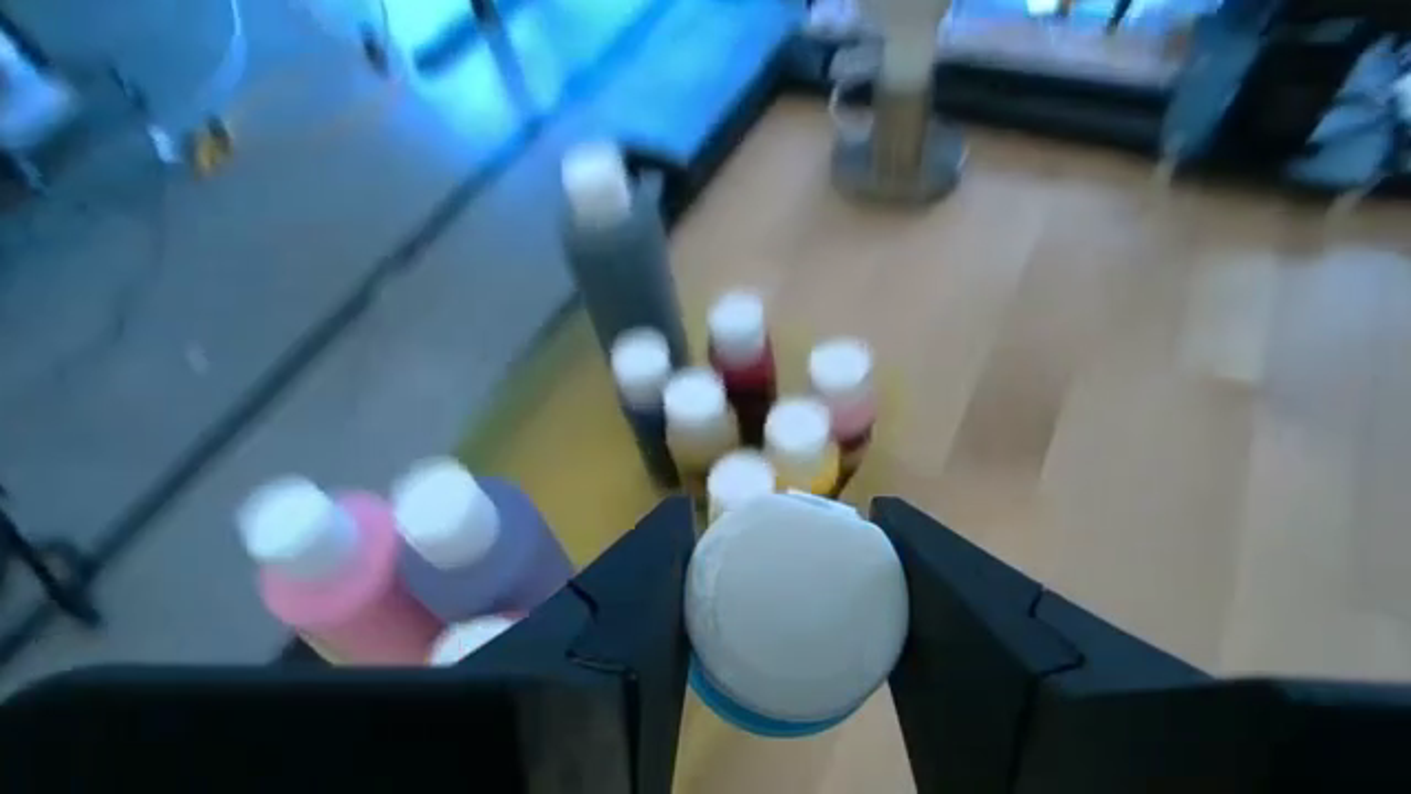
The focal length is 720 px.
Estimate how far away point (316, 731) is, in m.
0.036
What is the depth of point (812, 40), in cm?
62.8
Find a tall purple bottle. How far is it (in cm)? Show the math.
Pixel: (488, 563)
Edges: (405, 545), (547, 526)
Apparent span = sqrt((547 - 405)^2 + (545 - 526)^2) = 143 px
True span: about 4.7 cm
Distance from the camera = focal length * true span / apparent span = 720 * 4.7 / 143 = 23.7 cm
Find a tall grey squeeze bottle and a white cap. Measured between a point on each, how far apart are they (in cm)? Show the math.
Tall grey squeeze bottle: pixel (614, 232), depth: about 32.1 cm
White cap: pixel (448, 517), depth: about 21.7 cm
Difference across the image: about 11.7 cm
Depth difference = 32.1 - 21.7 = 10.4 cm
Total distance = sqrt(difference across the image^2 + depth difference^2) = sqrt(11.7^2 + 10.4^2) = 15.7 cm
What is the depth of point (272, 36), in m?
2.737
